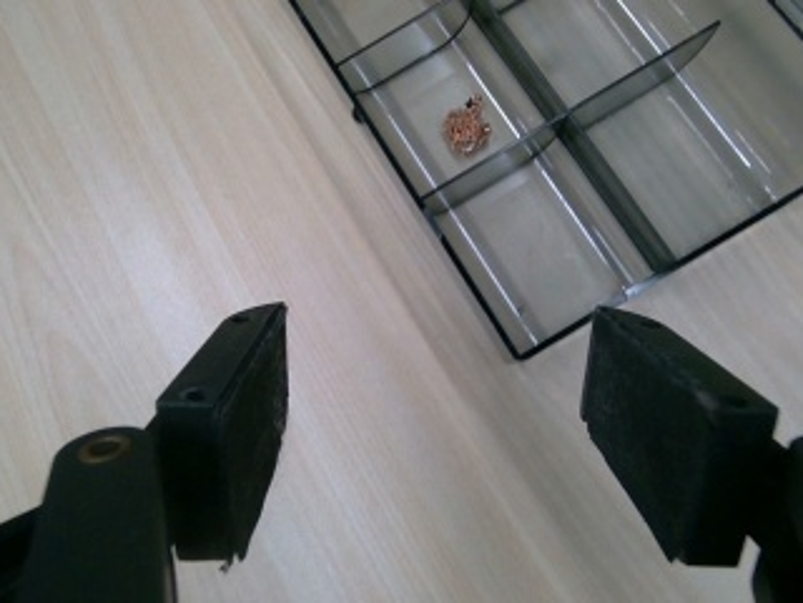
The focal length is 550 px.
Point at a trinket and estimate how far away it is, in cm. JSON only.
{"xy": [467, 129], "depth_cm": 20.9}
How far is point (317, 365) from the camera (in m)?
0.203
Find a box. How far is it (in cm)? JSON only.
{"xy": [518, 239], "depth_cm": 20.1}
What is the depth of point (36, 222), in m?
0.226
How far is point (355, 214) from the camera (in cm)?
21.0
